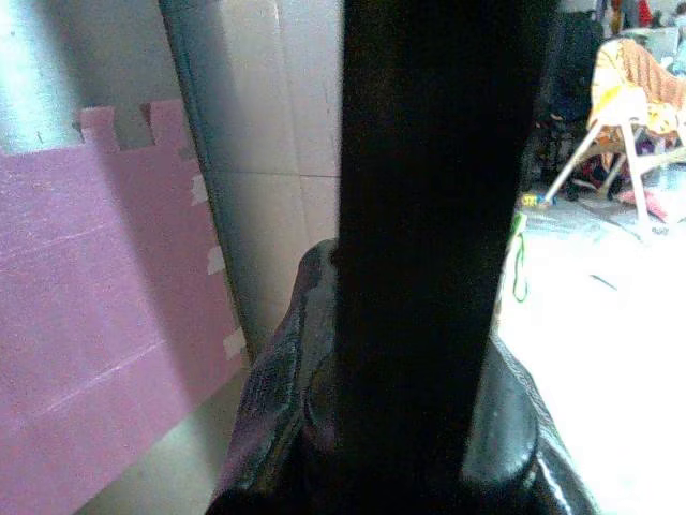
Query: What depth does the camera see the spot at (x=92, y=390) at?
Result: Around 19.1in
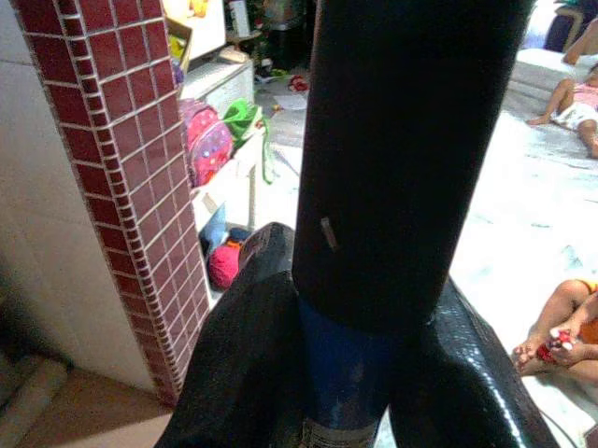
Query: What depth does the camera see the spot at (x=249, y=289) at?
Result: Around 2.6in
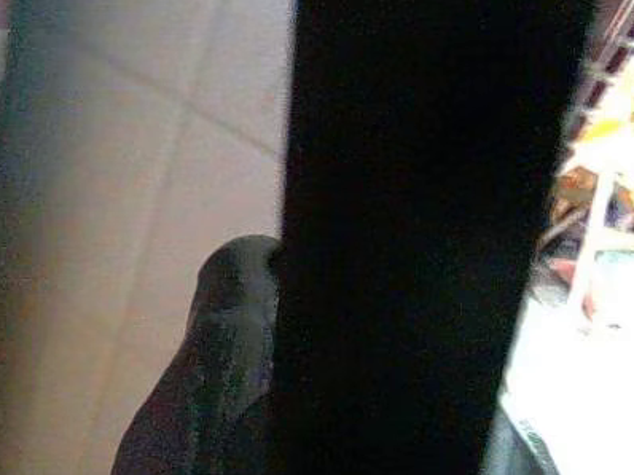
Query: What depth does the camera see the spot at (x=129, y=239) at?
Result: Around 22.4in
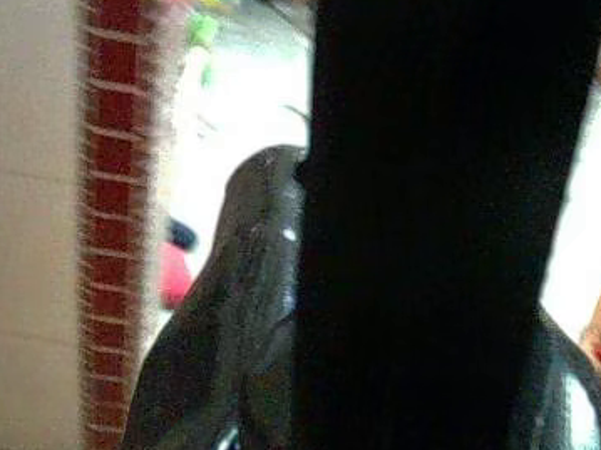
Query: What depth does the camera see the spot at (x=146, y=251) at?
Result: Around 30.4in
